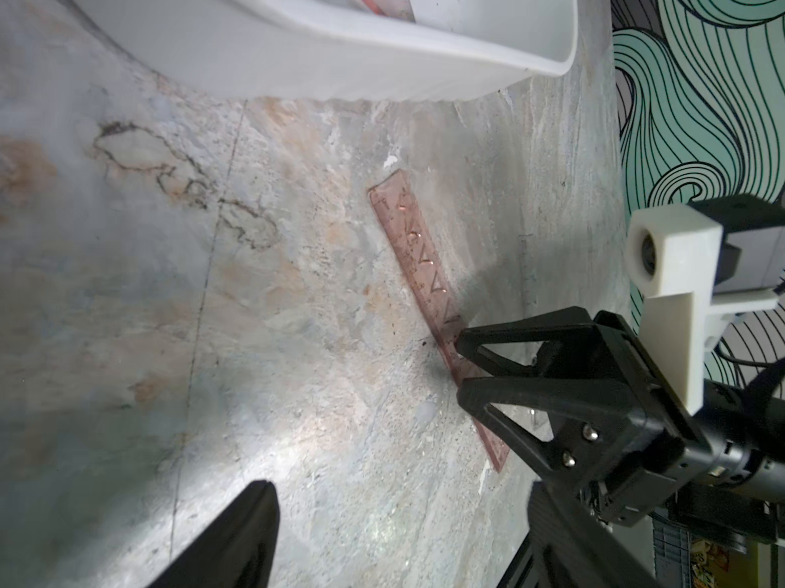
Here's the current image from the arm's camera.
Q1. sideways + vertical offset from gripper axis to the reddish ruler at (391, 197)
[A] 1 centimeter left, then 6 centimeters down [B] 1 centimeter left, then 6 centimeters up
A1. [B] 1 centimeter left, then 6 centimeters up

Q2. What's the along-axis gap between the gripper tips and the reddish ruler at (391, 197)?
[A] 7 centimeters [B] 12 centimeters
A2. [B] 12 centimeters

